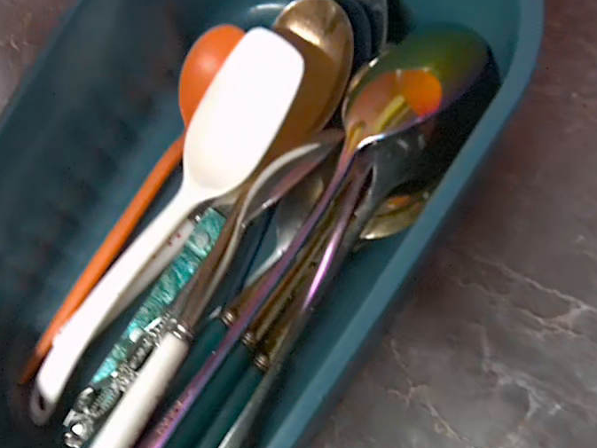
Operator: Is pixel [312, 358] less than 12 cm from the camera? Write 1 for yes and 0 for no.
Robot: 0
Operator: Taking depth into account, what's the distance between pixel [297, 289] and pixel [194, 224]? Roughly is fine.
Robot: 6 cm
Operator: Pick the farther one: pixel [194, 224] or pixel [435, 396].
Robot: Pixel [194, 224]
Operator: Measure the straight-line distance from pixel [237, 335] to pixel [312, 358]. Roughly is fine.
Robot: 3 cm
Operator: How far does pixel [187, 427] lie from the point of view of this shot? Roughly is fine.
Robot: 20 cm
